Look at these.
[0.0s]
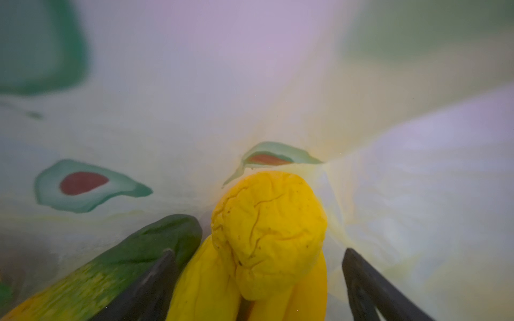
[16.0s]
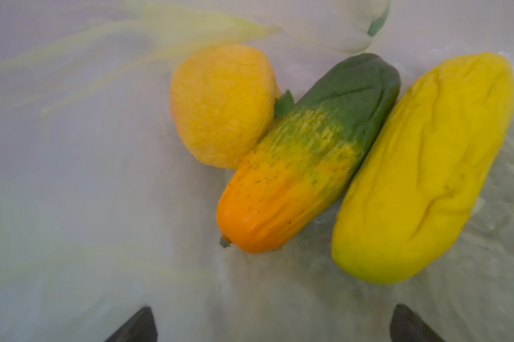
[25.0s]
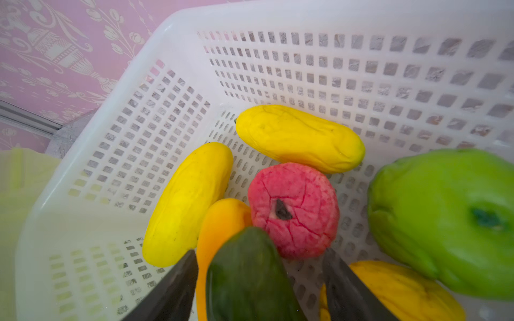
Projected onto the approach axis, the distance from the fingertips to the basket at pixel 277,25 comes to 9 centimetres.
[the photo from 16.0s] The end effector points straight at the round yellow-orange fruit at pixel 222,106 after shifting 2 centimetres left and 6 centimetres up.
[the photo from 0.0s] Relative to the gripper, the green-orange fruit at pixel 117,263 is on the left.
